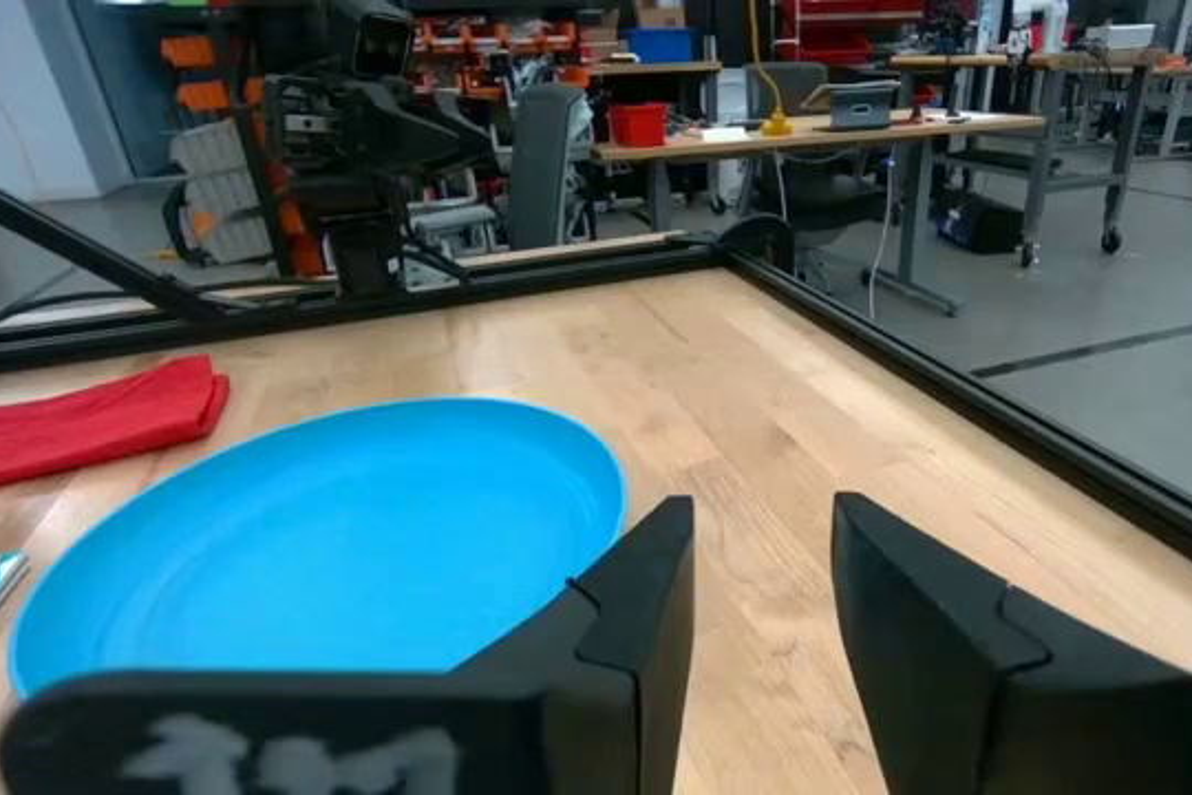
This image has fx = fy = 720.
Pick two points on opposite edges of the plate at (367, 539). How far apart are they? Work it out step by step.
Physical span ≈ 24.1 cm
Edge pixels: (63, 558), (618, 524)
Apparent span = √((618 − 63)² + (558 − 524)²) = 556 px
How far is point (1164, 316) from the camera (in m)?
2.901
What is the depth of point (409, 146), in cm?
48.7
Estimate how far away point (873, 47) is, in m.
4.701
